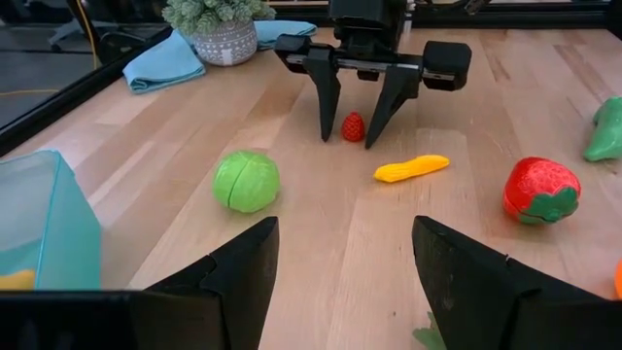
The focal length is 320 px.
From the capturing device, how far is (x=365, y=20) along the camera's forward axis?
0.259 meters

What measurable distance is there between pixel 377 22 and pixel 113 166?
0.283 metres

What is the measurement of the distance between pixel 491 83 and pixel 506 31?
190 mm

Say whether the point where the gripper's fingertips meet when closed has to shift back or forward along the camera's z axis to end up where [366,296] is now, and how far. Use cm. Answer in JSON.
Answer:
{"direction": "forward", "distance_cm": 8.4}

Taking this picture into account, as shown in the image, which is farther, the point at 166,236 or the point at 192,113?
the point at 192,113

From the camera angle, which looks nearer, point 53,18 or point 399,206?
point 399,206

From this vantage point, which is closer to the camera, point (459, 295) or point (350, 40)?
point (459, 295)

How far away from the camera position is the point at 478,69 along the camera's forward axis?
1.333 feet

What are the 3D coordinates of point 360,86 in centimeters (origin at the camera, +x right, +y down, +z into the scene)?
(5.8, -11.6, 39.6)

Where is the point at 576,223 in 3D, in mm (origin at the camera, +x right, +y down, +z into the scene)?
(187, 32, 222)

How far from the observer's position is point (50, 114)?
1.250ft

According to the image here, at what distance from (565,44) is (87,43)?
3.778 meters

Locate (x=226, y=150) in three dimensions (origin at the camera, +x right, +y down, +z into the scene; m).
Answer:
(-0.088, -0.028, 0.316)

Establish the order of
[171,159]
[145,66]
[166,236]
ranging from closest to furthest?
[166,236], [171,159], [145,66]

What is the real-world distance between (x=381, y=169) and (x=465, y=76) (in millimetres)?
114

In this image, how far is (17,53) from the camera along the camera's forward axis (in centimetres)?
302.7

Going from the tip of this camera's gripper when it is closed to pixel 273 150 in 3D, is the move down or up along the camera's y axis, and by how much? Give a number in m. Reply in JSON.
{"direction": "up", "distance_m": 0.047}

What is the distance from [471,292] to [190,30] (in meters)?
0.450

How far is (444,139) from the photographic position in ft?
0.995

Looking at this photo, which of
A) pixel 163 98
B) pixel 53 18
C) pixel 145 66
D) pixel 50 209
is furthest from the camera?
pixel 53 18

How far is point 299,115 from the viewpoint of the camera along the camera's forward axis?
1.166 feet

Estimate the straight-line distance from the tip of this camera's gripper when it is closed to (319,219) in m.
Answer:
0.132

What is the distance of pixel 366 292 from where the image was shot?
195mm

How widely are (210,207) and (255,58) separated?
12.18 inches

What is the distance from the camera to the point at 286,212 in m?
0.249

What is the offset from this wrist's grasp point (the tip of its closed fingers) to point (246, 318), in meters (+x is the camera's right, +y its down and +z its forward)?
(-0.026, 0.013, -0.037)

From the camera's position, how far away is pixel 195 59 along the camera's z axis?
465 mm
